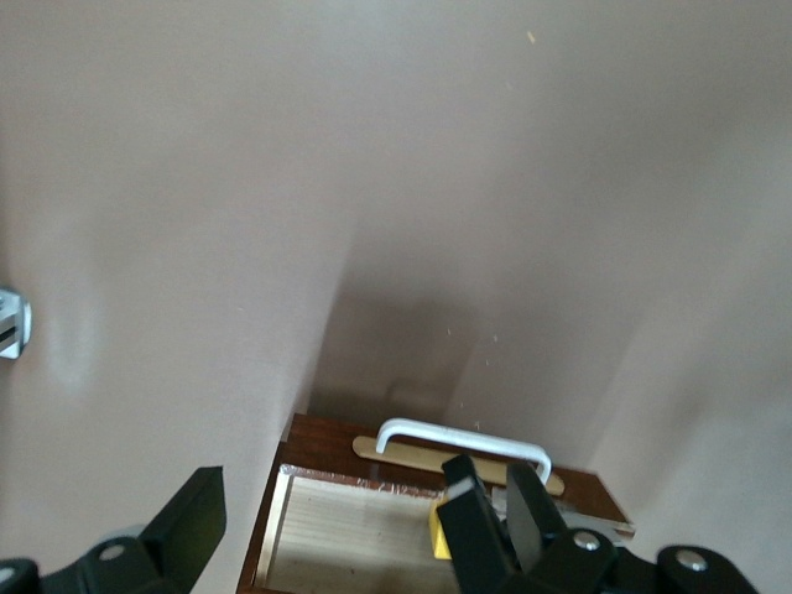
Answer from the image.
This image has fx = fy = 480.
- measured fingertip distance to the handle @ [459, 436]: 29 cm
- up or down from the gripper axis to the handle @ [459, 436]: down
